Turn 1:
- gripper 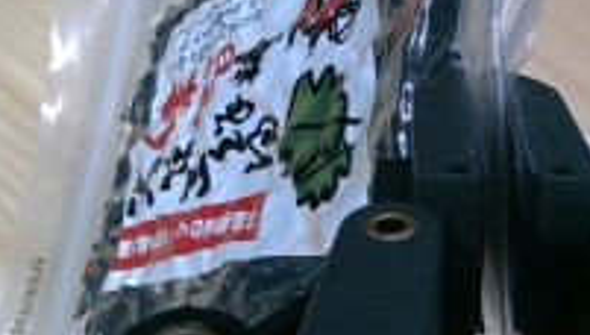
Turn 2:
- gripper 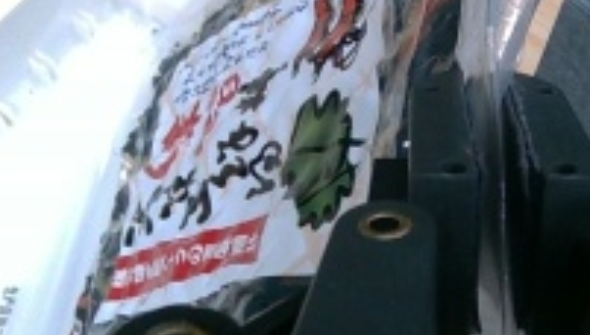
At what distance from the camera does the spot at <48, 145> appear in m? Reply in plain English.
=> The depth of the spot at <48, 145> is 0.286 meters.
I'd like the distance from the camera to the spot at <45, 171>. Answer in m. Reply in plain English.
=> The distance between the camera and the spot at <45, 171> comes out to 0.283 meters.
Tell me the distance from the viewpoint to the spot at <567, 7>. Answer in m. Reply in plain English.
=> The distance from the camera to the spot at <567, 7> is 1.120 meters.
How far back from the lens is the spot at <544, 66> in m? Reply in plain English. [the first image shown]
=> Along the camera's viewing axis, the spot at <544, 66> is 0.429 meters out.
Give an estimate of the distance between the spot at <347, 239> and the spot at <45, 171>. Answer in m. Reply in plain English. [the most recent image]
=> The vector from the spot at <347, 239> to the spot at <45, 171> has a length of 0.236 meters.
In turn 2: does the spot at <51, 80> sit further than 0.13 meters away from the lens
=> yes
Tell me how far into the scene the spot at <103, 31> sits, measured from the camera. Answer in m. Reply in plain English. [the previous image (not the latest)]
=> The range from the camera to the spot at <103, 31> is 0.428 meters.
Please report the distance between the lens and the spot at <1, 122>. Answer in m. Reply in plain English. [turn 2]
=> The spot at <1, 122> sits 0.282 meters from the camera.
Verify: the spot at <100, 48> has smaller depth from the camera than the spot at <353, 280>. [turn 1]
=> no
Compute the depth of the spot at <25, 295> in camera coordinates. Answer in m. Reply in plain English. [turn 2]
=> The z-distance from the camera to the spot at <25, 295> is 0.271 meters.
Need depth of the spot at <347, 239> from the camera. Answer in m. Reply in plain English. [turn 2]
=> The spot at <347, 239> is at a depth of 0.072 meters.
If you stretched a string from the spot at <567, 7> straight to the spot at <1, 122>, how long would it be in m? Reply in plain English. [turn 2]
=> Measured in 3D, the distance from the spot at <567, 7> to the spot at <1, 122> is 1.085 meters.
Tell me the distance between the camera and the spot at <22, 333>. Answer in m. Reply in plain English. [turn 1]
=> Seen from the camera, the spot at <22, 333> lies at a depth of 0.354 meters.
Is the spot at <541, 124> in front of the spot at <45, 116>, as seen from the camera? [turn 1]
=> yes
